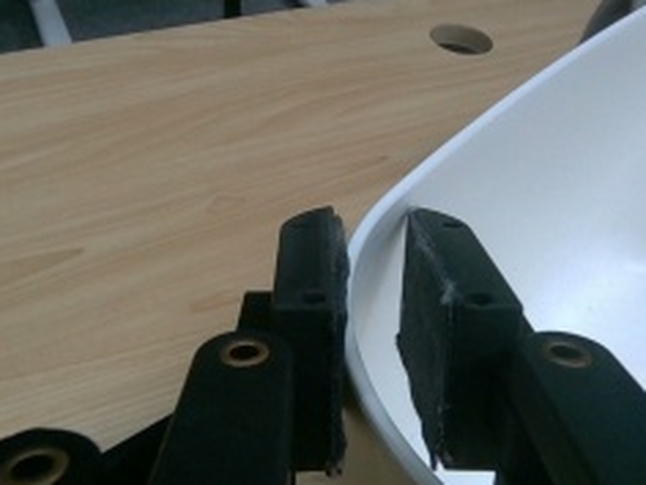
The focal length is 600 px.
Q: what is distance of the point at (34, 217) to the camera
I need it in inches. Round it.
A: 11 inches
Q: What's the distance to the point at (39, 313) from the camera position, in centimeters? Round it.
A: 25 centimeters
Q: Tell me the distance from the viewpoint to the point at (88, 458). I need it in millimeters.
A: 61 millimeters
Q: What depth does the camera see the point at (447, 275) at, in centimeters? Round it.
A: 8 centimeters
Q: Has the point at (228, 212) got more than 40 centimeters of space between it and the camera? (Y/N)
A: N
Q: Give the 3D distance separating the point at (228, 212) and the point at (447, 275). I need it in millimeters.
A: 231 millimeters
